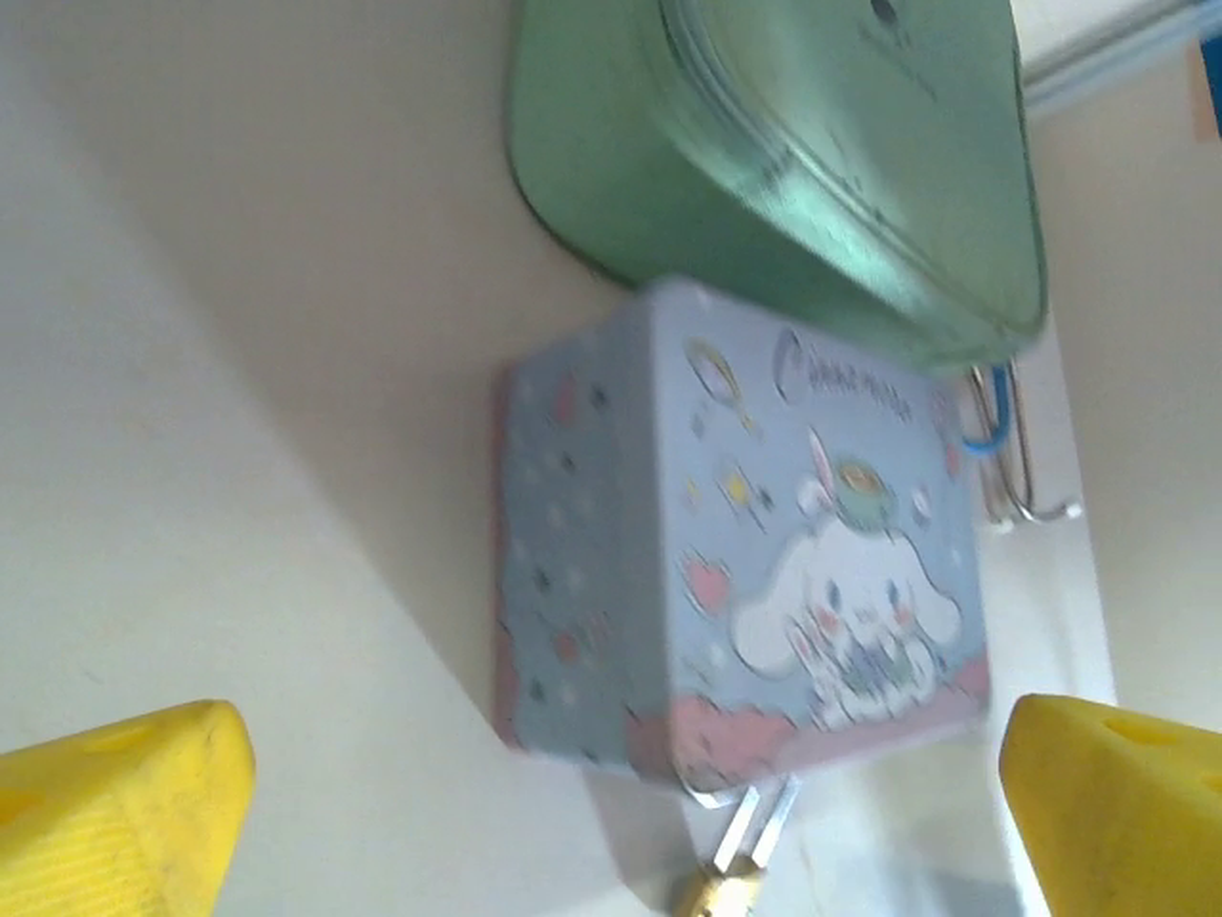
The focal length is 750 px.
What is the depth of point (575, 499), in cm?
20.3
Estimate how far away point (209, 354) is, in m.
0.186
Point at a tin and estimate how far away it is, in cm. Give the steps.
Pixel: (764, 574)
Edges: (742, 304), (742, 793)
Size in the image = 793 − 304 = 489 px
True size ≈ 12.8 cm
Depth = focal length × true size ÷ size in the image = 750 × 12.8 ÷ 489 = 19.6 cm
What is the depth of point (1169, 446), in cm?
65.2
